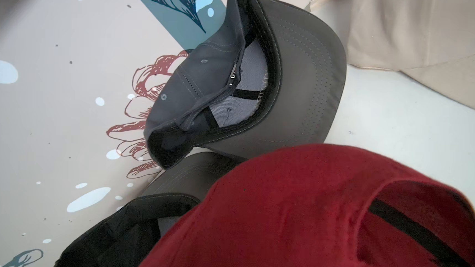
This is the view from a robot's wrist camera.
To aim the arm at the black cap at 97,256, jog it 7 inches left and 5 inches down.
